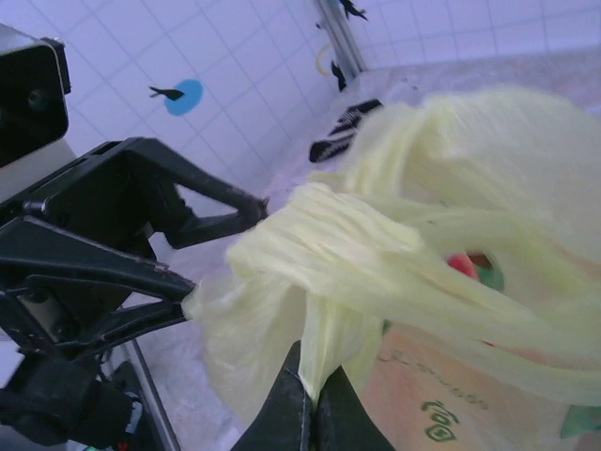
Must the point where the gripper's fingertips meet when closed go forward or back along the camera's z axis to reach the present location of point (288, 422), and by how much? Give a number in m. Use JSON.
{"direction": "back", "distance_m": 0.037}

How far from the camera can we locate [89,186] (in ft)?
0.561

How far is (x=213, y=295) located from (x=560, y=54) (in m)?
0.616

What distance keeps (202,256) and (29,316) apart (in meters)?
0.504

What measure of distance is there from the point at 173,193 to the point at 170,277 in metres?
0.084

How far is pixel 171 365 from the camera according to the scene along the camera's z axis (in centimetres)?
48.8

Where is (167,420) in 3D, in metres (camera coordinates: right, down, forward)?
(-0.160, 0.227, 0.426)

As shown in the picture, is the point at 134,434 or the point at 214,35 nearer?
the point at 134,434

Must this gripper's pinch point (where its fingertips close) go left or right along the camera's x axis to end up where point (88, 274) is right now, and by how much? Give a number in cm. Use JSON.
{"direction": "left", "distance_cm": 7.9}

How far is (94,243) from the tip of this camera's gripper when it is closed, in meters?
0.097

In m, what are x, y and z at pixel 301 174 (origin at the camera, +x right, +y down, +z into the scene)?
(-0.004, -0.093, 0.659)

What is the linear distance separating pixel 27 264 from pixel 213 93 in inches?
25.95

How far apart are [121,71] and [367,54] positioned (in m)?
0.526

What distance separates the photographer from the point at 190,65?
0.683 m

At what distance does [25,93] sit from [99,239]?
7.0 centimetres

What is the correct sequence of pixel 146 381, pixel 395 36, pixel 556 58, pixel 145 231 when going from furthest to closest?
pixel 395 36 > pixel 556 58 > pixel 146 381 > pixel 145 231

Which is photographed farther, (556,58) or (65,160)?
(556,58)

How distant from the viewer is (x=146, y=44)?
634 mm

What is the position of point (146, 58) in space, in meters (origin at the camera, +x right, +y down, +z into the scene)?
(-0.277, -0.293, 0.639)

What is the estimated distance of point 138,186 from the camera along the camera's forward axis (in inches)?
8.00

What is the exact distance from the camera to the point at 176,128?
69.8cm

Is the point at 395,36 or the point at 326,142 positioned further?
the point at 395,36

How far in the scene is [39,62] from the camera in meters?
0.145

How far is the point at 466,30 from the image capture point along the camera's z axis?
2.083 ft

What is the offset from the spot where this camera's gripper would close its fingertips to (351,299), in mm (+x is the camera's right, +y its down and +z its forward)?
(10, -16, 1)

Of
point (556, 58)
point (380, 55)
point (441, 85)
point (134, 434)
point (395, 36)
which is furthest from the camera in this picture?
point (380, 55)

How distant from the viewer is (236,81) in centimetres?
74.1
